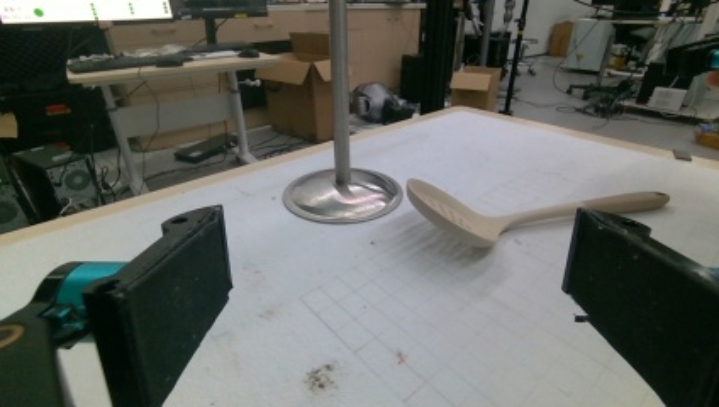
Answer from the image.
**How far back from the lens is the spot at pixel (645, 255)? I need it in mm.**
Looks like 71 millimetres.

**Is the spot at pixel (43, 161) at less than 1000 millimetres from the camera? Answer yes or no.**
No.

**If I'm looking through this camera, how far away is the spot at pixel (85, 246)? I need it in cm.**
The camera is 37.5 centimetres from the spot at pixel (85, 246).

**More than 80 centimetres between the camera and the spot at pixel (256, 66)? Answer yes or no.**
Yes.

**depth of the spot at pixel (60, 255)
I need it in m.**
I'd say 0.361 metres.

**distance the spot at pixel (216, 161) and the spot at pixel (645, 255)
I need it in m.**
Approximately 2.312 metres.

